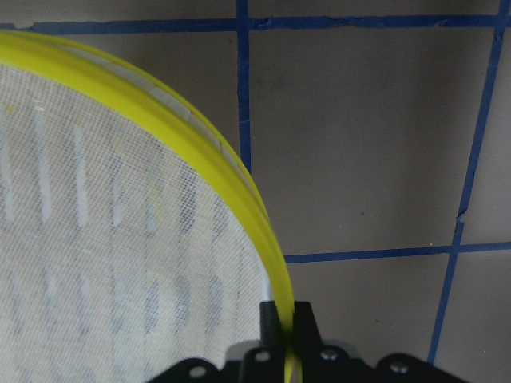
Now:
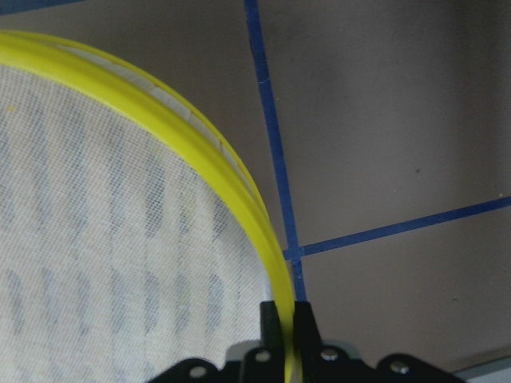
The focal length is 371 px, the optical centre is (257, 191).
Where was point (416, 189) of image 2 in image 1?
[359, 227]
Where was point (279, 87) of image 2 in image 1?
[256, 128]
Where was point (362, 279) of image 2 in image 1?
[302, 291]
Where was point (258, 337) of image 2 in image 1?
moved
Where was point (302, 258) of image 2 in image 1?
hidden
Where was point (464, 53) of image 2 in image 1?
[418, 124]
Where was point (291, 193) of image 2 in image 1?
hidden
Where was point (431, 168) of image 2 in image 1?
[375, 213]
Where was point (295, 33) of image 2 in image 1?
[277, 87]
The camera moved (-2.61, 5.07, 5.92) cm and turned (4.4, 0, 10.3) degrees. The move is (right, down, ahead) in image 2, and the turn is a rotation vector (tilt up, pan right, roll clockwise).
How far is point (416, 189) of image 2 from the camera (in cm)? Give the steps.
Same point in image 1: (359, 227)
Lens distortion: small
Without the rotation = (359, 227) rotated by (-4.4, 0, -10.3) degrees = (367, 237)
Shift in x = 367 − 416 = -49 px
Pixels from centre = 367 − 257 = 110 px
Depth = (focal length × move right − pixels from centre × move ahead) ÷ shift = (371 × (-2.61) − 110 × 5.92) ÷ (-49) = (-968.31 − 651.2) ÷ (-49) = -1619.51 ÷ (-49) = 33.1 cm
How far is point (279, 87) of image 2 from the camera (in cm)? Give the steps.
Same point in image 1: (256, 128)
Lens distortion: small
Without the rotation = (256, 128) rotated by (-4.4, 0, -10.3) degrees = (247, 158)
Shift in y = 158 − 87 = 71 px
Pixels from centre = 158 − 191 = -33 px
Depth = (focal length × move down − pixels from centre × move ahead) ÷ shift = (371 × 5.07 − (-33) × 5.92) ÷ 71 = (1880.97 − (-195.36)) ÷ 71 = 2076.33 ÷ 71 = 29.2 cm
